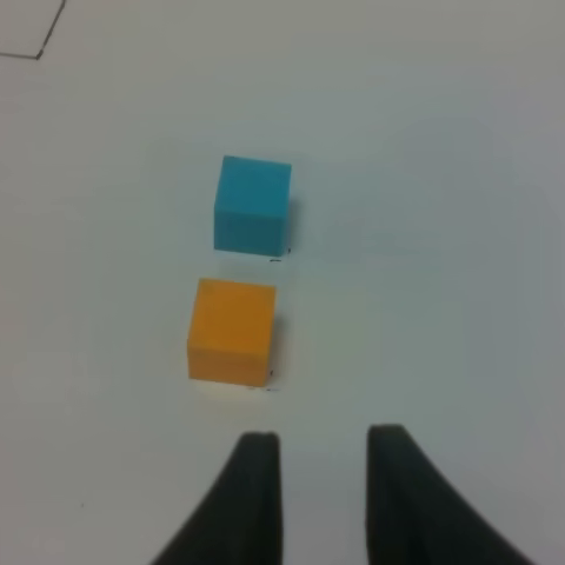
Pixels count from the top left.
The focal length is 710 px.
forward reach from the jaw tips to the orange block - 22.3 cm
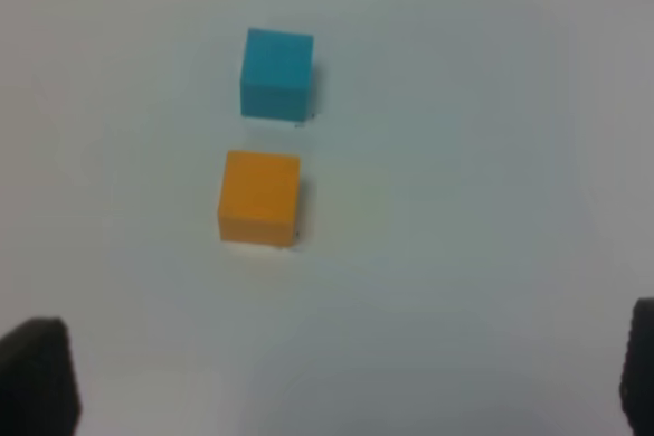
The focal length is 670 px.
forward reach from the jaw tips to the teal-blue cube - 28.3 cm
